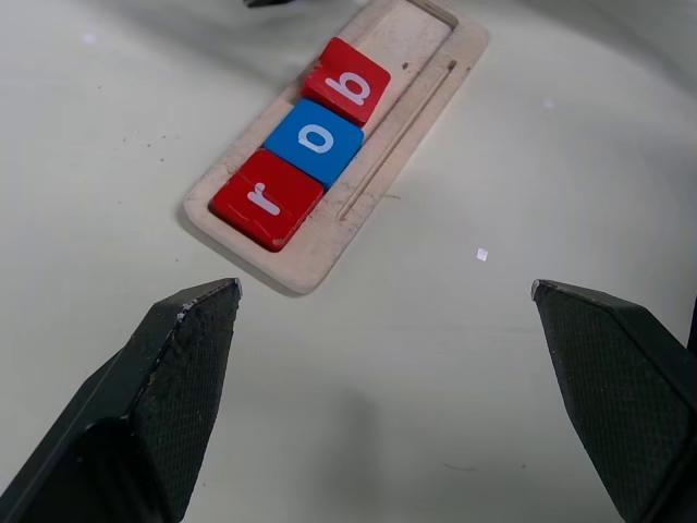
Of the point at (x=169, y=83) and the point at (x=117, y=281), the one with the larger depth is the point at (x=169, y=83).
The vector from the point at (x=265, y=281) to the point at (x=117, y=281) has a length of 2 in.
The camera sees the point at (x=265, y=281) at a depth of 6 in.
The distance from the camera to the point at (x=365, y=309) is 6 in.
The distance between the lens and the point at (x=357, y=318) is 6 in.
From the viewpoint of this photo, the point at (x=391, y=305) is 6 in away.
